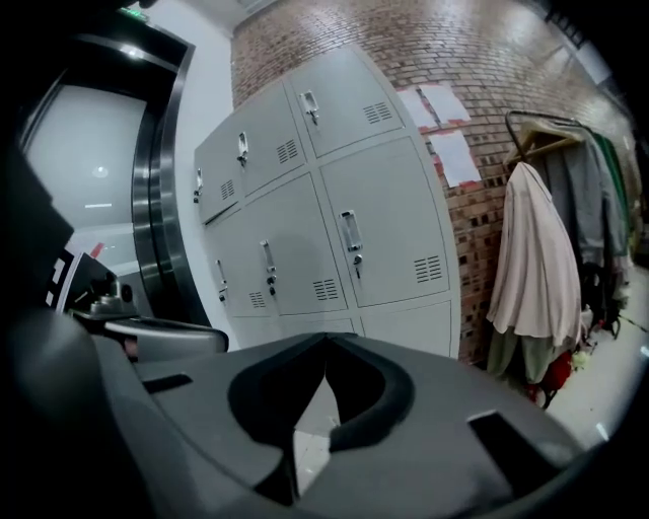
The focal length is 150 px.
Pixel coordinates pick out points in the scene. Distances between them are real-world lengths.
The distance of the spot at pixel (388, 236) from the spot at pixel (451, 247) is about 0.164 m.
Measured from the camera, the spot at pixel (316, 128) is 0.369 m away.
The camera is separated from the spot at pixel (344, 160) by 0.367 m.
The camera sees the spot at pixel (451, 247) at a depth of 0.317 m.
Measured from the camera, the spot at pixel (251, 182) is 0.471 m away.
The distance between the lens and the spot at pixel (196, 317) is 0.523 m.
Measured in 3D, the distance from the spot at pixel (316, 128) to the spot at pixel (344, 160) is 0.141 m.
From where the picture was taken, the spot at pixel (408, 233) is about 0.352 m away.
